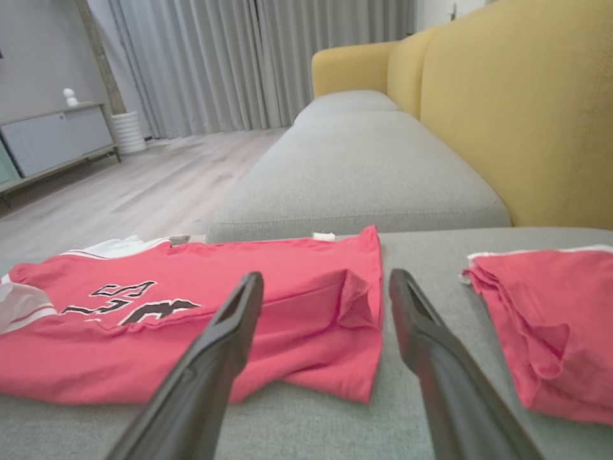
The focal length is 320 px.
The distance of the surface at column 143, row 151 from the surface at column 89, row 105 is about 727mm.
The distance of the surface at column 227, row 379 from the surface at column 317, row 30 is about 3722mm.
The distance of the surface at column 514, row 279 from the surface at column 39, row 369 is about 326mm.
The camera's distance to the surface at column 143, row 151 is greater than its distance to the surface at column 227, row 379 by 3164mm.
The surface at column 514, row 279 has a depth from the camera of 201mm.
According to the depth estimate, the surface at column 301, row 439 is 162mm from the camera.
